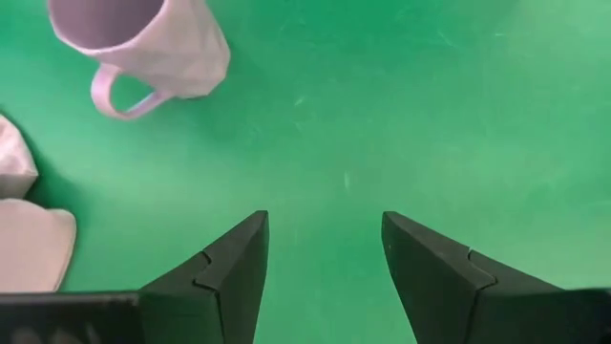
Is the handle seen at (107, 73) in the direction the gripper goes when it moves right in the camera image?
no
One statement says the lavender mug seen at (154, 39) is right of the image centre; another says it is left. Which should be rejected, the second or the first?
the first
